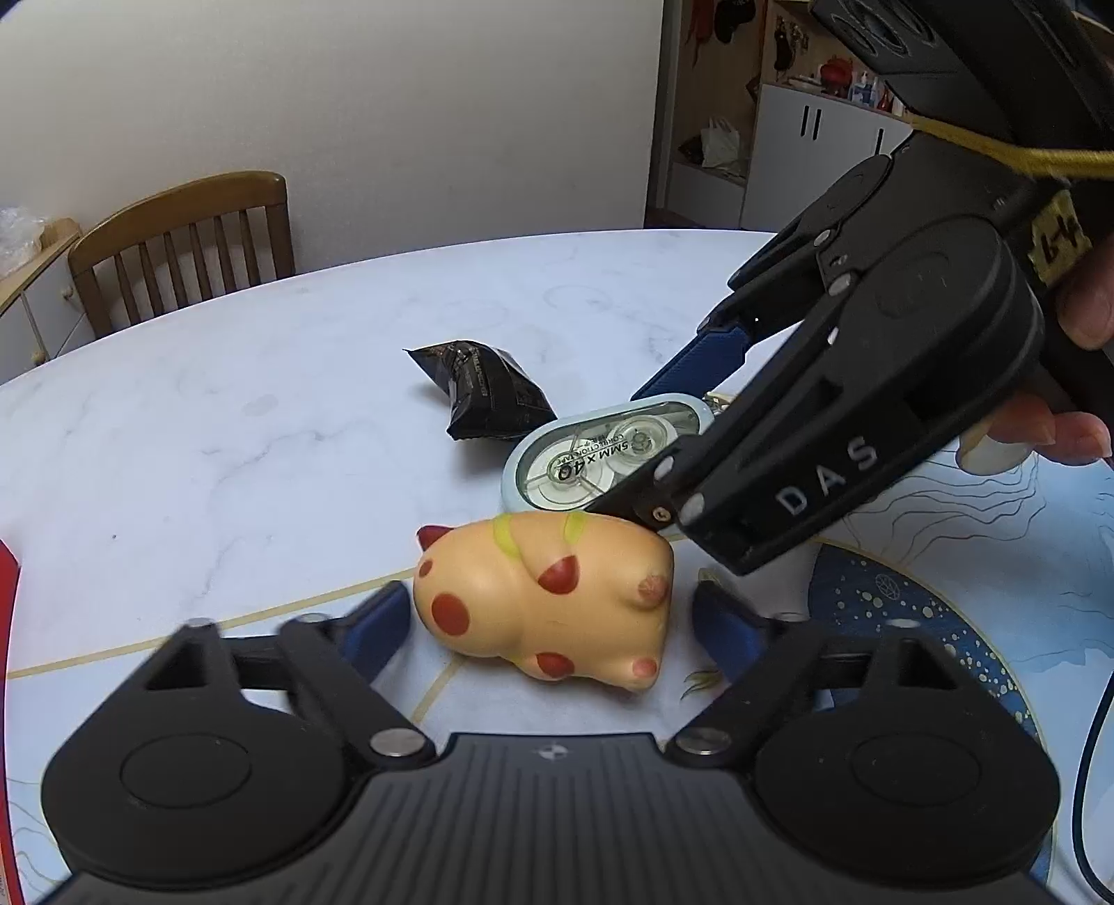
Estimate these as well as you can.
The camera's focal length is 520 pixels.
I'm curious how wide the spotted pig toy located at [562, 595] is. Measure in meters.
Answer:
0.045 m.
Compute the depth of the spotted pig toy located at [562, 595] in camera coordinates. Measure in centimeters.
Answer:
12.2 cm.
